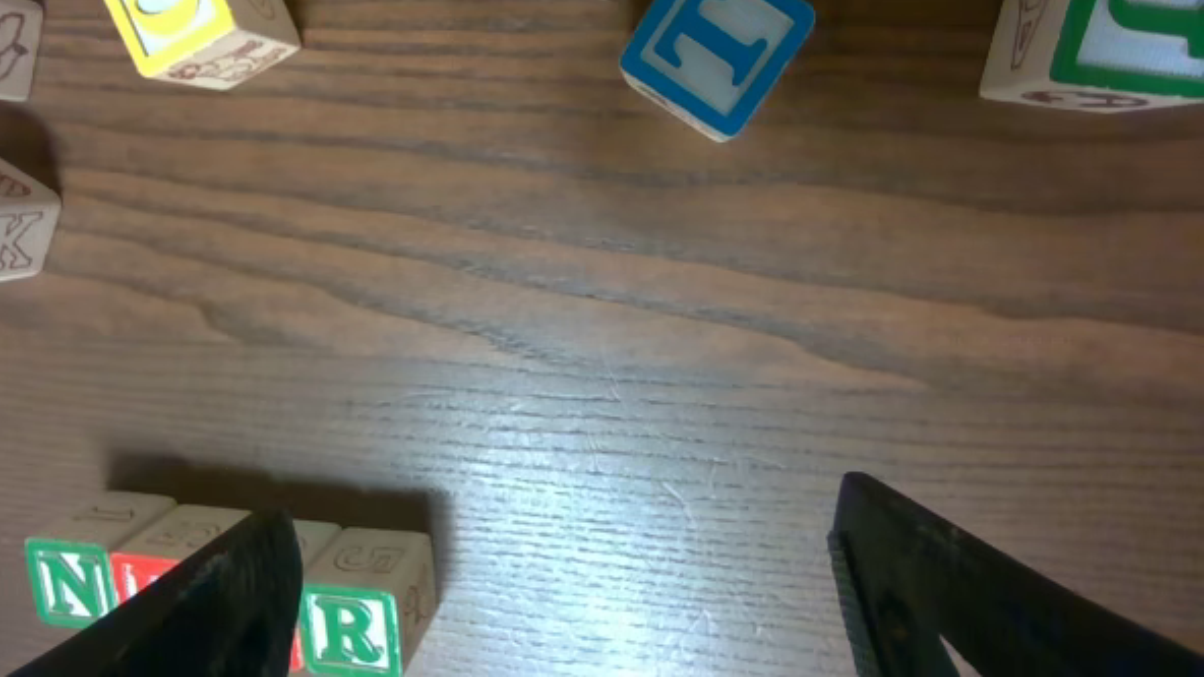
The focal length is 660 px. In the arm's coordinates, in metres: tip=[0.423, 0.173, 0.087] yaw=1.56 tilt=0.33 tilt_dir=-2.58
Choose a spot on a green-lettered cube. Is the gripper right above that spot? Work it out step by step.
Green-lettered cube: pixel (68, 551)
Spot straight below the gripper: (610, 382)
Offset right in the picture ≈ -0.158 m
Offset up in the picture ≈ -0.054 m
Picture right, in the arm's axes = (cos(yaw), sin(yaw)) = (cos(1.56), sin(1.56)) = (0.011, 1.000)
Picture up, in the arm's axes = (-sin(yaw), cos(yaw)) = (-1.000, 0.011)
Move = offset right * picture right + offset up * picture up = -0.158 * (0.011, 1.000) + (-0.054) * (-1.000, 0.011) = (0.052, -0.159) m
Goal = tip + move = (0.423, 0.173) + (0.052, -0.159) = (0.475, 0.014) m
Distance to move = sqrt(0.052^2 + (-0.159)^2) = 0.167 m
Lined up (within 0.02 m)? 0.167 >= 0.02, so no
